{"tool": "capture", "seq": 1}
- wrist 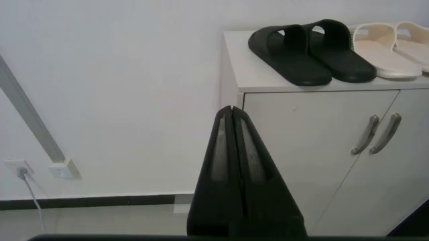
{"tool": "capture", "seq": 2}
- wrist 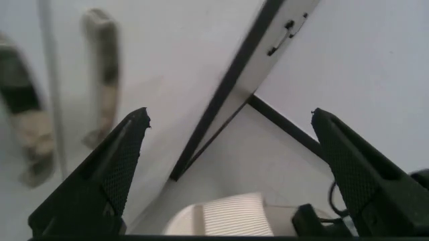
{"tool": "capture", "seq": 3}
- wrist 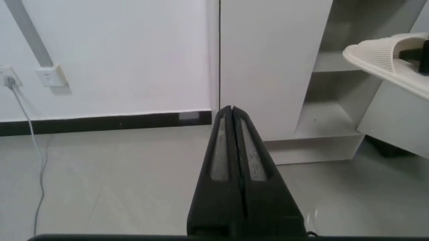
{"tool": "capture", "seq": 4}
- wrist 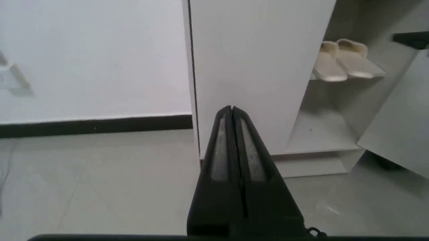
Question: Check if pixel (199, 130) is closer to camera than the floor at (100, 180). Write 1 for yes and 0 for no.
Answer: 1

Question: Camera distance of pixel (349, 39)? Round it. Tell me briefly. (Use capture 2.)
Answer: The camera's distance to pixel (349, 39) comes out to 118 cm.

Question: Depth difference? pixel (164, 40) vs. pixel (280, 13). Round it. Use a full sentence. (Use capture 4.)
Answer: From the camera, pixel (164, 40) is more distant than pixel (280, 13) by 23 cm.

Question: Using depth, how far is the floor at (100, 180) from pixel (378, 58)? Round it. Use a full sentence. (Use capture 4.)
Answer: The segment joining the floor at (100, 180) and pixel (378, 58) has a length of 73 cm.

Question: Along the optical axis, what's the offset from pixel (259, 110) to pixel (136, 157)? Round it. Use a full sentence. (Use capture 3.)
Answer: The distance from the camera to pixel (136, 157) exceeds that to pixel (259, 110) by 17 cm.

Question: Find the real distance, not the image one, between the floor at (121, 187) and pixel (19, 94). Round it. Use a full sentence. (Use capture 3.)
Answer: The straight-line distance between the floor at (121, 187) and pixel (19, 94) is 44 cm.

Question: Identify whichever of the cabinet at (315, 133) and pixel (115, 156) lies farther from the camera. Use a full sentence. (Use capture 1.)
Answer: Of the pair the cabinet at (315, 133) and pixel (115, 156), the one farther out is pixel (115, 156).

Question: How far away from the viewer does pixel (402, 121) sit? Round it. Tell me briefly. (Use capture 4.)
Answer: Pixel (402, 121) is at a depth of 43 cm.

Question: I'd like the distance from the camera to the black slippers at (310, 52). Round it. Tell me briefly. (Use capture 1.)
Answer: The depth at the black slippers at (310, 52) is 32 cm.

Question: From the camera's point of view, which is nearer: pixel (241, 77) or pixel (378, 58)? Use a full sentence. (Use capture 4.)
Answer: Of pixel (241, 77) and pixel (378, 58), nearest the camera position is pixel (241, 77).

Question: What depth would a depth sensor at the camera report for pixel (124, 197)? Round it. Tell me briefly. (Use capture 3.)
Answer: Measured from the camera, pixel (124, 197) is 60 cm away.

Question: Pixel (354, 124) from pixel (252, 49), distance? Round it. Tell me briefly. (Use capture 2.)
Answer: The Euclidean distance from pixel (354, 124) to pixel (252, 49) measures 116 cm.

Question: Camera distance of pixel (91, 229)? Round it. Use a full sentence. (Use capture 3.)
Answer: Relative to the camera, pixel (91, 229) sits at a depth of 54 cm.

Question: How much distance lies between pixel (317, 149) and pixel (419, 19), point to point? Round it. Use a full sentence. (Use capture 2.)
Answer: The real-world distance between pixel (317, 149) and pixel (419, 19) is approximately 91 cm.

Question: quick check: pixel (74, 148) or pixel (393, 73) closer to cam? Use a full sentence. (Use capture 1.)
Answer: Comparing how far pixel (74, 148) and pixel (393, 73) are from the camera, the nearer is pixel (393, 73).

